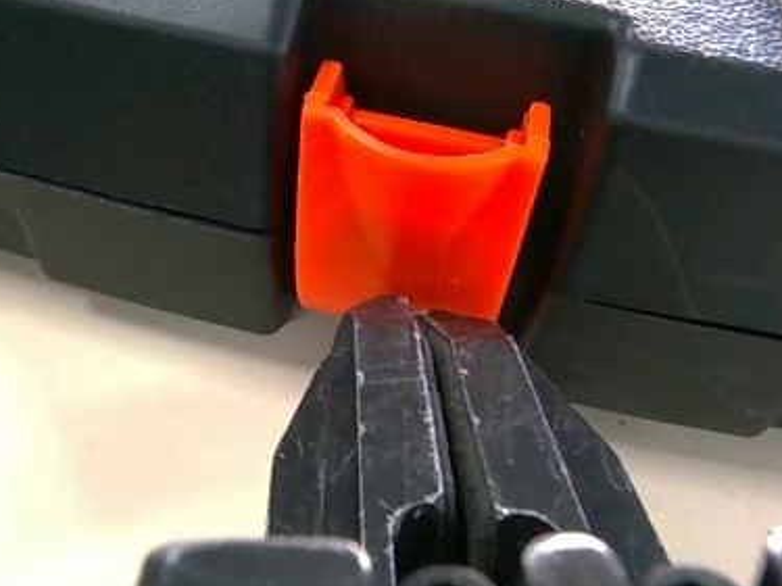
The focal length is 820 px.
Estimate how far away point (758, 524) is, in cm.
11.7
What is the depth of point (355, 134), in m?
0.092
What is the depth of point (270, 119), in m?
0.096
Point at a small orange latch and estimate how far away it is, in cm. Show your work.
Location: (418, 215)
Edge pixels: (297, 180), (528, 226)
Span in the image = √((528 − 297)² + (226 − 180)²) = 236 px
Actual span ≈ 2.8 cm
Depth = focal length × actual span / span in the image = 820 × 2.8 / 236 = 9.7 cm
